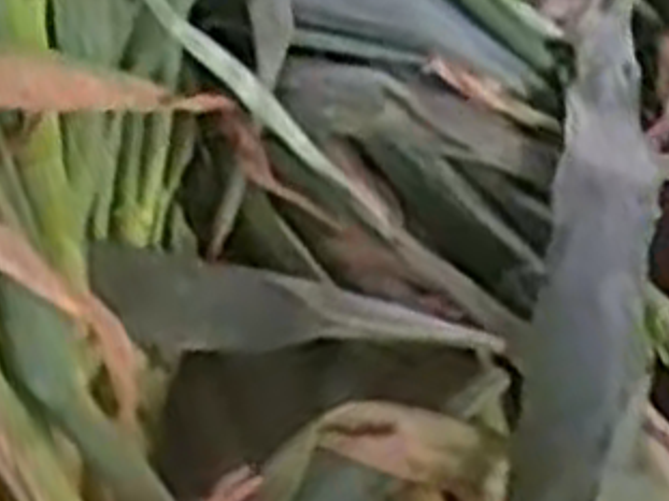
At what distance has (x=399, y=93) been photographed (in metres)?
0.728

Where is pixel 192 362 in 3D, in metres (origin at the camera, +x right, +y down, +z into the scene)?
(-0.060, 0.047, 0.678)

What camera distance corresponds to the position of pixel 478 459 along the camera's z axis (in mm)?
632

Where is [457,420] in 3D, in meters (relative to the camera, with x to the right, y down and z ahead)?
(0.049, 0.068, 0.635)

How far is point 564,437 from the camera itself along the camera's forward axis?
0.626 meters

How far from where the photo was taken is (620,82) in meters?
0.831

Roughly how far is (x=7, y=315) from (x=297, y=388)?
0.145m

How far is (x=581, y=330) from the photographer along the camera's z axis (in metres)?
0.650

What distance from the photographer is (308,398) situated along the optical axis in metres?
0.672

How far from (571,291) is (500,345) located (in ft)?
0.124

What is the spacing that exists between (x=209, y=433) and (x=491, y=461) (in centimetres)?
12.4

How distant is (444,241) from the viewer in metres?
0.725

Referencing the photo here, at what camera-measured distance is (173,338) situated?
0.654m

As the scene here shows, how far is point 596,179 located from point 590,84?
0.369 ft

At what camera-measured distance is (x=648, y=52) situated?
0.902m

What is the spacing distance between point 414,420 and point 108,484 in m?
0.121

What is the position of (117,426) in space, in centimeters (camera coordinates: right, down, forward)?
(-8.1, 6.6, 59.7)
